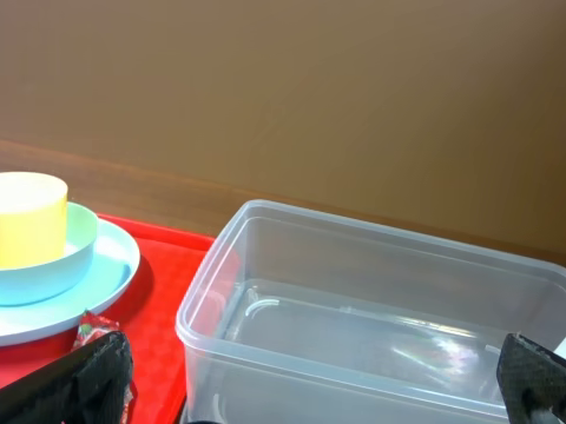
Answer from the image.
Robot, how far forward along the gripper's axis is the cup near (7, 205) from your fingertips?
19.2 centimeters
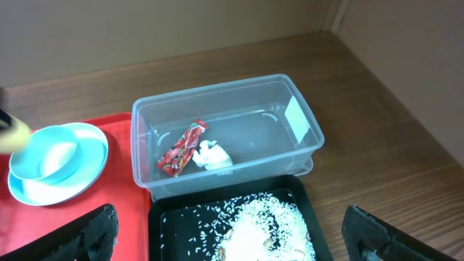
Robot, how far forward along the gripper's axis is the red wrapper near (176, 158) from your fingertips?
32.5 centimeters
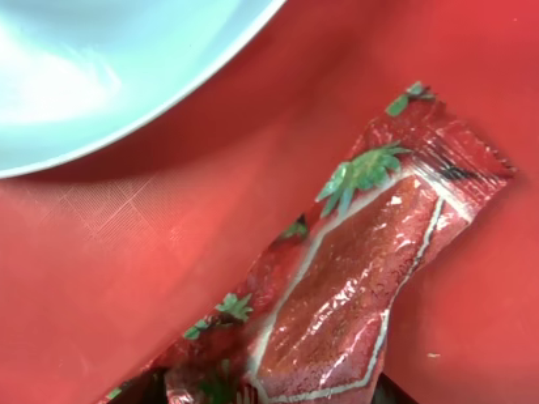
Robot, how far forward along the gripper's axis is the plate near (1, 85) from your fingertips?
3.8 centimeters
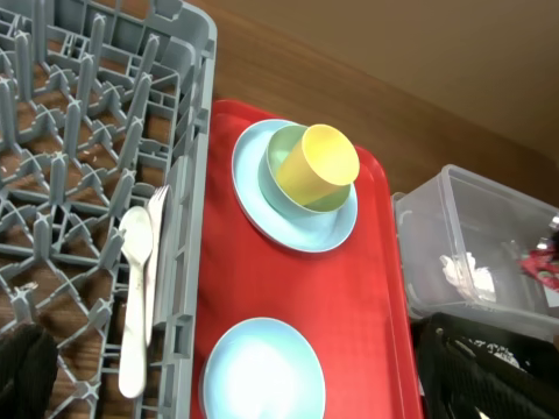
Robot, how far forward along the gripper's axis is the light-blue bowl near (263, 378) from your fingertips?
18.3 centimeters
